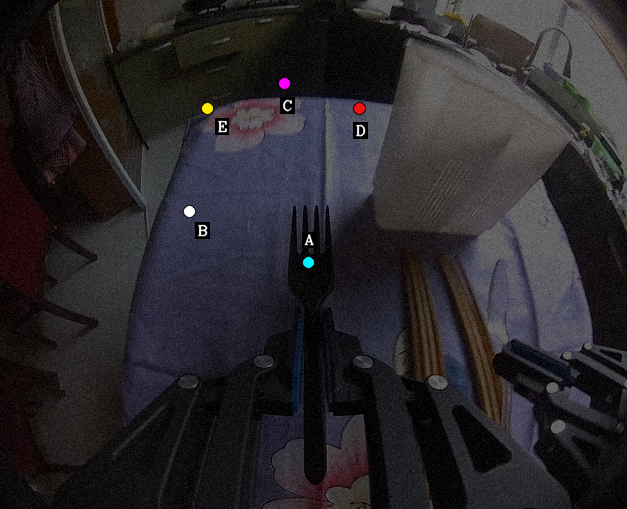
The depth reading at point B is 227 mm.
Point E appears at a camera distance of 1374 mm.
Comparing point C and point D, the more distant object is point C.
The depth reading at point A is 137 mm.
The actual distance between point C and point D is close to 1598 mm.
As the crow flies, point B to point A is 164 mm.
